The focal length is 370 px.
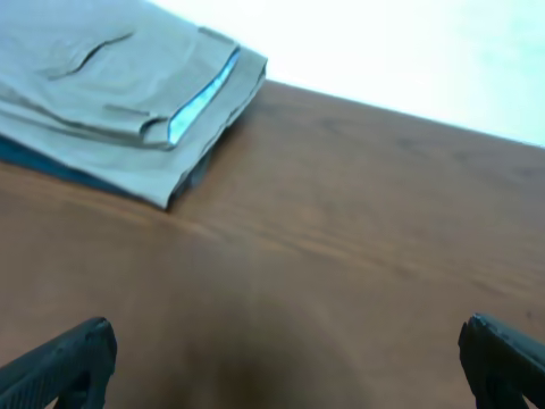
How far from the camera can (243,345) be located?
0.255 metres

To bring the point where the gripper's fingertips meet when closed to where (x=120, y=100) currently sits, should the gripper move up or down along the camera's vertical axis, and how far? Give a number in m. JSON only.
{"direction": "up", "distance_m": 0.128}

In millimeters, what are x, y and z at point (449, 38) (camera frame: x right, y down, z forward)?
(249, -234, 505)

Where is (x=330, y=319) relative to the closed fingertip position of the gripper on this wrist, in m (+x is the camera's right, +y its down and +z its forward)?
(0.042, 0.055, 0.188)

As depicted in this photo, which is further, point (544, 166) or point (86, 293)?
point (544, 166)

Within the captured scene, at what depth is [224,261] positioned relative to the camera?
305 millimetres

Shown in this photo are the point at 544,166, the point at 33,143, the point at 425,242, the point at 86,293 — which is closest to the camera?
the point at 86,293

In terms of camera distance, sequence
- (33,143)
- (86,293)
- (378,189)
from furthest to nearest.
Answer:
(378,189) > (33,143) > (86,293)

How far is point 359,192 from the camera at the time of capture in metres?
0.410

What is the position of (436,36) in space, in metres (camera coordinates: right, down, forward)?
(0.231, -0.236, 0.506)

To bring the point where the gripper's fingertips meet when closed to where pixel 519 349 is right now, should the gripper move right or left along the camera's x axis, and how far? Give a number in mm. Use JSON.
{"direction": "right", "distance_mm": 48}

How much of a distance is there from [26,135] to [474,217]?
1.483ft

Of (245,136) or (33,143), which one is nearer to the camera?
(33,143)

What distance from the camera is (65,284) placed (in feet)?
0.871

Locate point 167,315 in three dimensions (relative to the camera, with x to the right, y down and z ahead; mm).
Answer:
(-74, 78, 263)

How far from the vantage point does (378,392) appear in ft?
0.814

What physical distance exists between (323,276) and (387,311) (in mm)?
60

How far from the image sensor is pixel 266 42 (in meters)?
0.542

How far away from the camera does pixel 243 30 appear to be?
0.534 m

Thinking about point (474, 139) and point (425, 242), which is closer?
point (425, 242)

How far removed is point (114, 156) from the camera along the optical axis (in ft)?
1.012

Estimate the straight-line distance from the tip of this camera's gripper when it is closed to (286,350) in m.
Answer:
0.178

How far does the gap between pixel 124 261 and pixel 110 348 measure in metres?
0.205

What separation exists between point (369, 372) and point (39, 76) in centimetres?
35.9

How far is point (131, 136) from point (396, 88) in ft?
1.369

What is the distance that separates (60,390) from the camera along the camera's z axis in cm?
7.6

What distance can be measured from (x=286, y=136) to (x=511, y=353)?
1.348 feet
